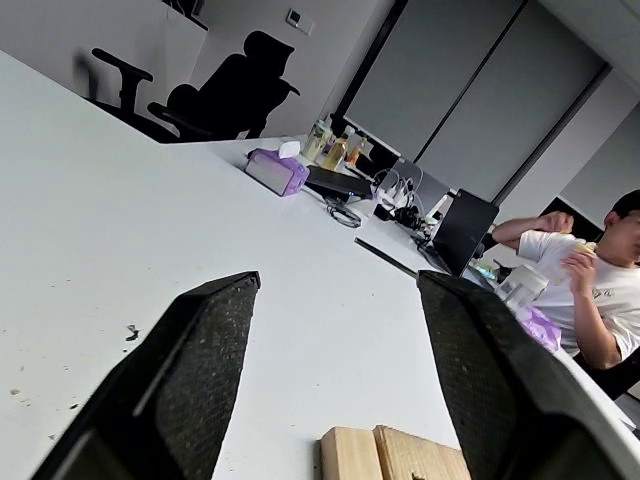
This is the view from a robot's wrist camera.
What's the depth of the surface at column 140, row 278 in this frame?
Approximately 24 cm.
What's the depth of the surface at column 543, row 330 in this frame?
Approximately 77 cm.
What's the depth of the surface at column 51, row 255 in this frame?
Approximately 21 cm.
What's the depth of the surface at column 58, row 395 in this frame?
Approximately 15 cm.
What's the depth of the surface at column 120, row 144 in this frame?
Approximately 41 cm.
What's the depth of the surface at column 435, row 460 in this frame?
Approximately 22 cm.
